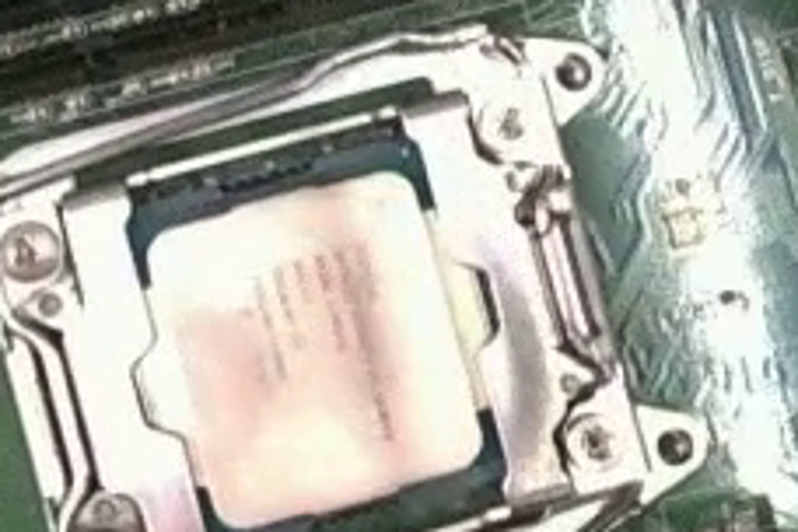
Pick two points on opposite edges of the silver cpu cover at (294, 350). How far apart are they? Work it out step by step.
Physical size: about 8.3 cm
Endpoints: (25, 428), (593, 264)
Size in the image = sqrt((593 - 25)^2 + (428 - 264)^2) = 591 px
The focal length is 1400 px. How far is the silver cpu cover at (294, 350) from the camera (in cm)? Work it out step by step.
Distance = focal length * physical size / size in the image = 1400 * 8.3 / 591 = 19.7 cm
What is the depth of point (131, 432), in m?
0.191
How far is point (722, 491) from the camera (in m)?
0.201
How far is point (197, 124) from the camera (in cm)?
19.6
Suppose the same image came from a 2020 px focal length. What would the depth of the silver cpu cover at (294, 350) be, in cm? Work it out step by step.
Distance = focal length * physical size / size in the image = 2020 * 8.3 / 591 = 28.4 cm
